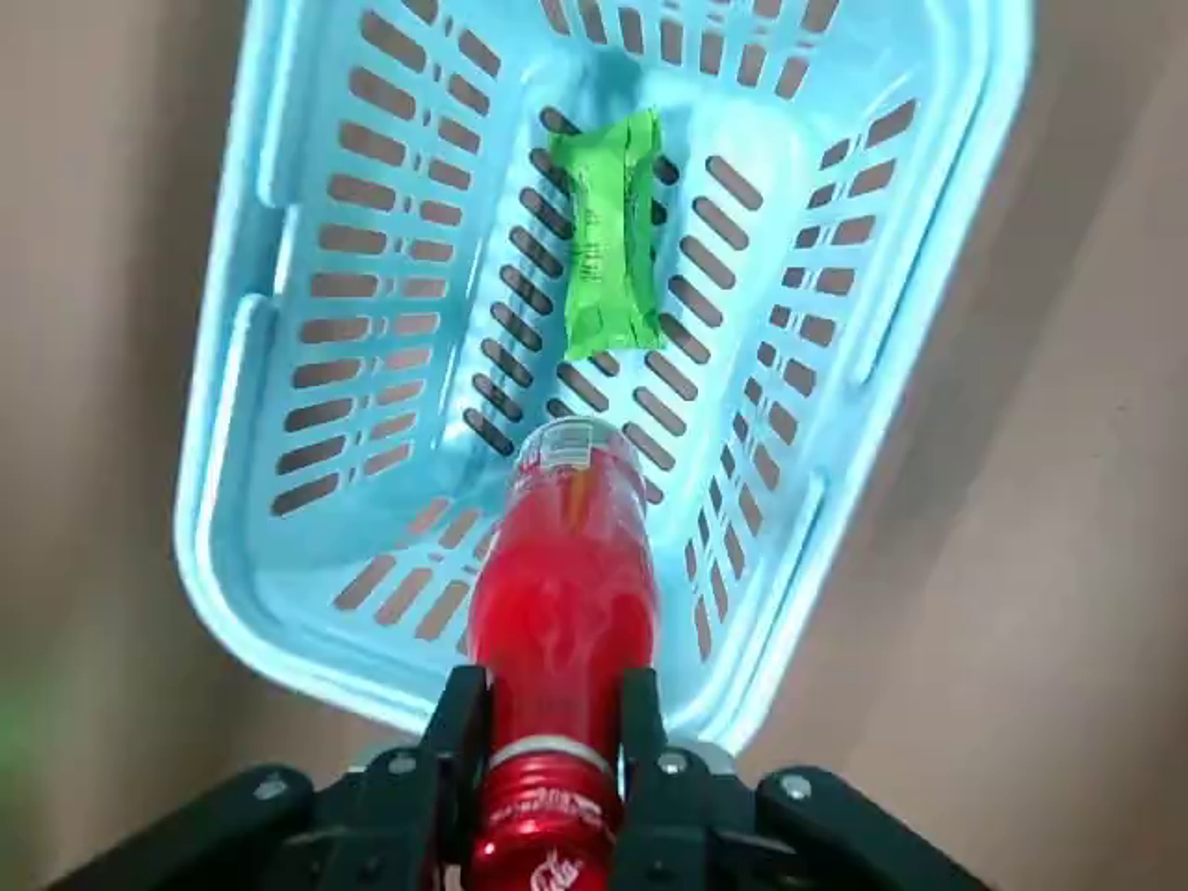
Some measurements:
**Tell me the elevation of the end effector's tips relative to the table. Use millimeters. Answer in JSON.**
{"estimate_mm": 278}

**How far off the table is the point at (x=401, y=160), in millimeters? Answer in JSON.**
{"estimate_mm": 98}

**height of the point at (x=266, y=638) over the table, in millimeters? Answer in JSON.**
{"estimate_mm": 181}

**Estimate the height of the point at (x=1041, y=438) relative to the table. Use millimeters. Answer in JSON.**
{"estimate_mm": 0}

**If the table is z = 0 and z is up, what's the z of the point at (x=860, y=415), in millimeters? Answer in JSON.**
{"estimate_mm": 174}

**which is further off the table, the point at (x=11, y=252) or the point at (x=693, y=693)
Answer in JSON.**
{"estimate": "point at (x=693, y=693)"}

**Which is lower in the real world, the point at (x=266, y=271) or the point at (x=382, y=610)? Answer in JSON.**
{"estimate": "point at (x=382, y=610)"}

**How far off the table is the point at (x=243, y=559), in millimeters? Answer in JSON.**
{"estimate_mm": 169}

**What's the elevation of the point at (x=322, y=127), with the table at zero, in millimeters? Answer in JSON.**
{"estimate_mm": 155}

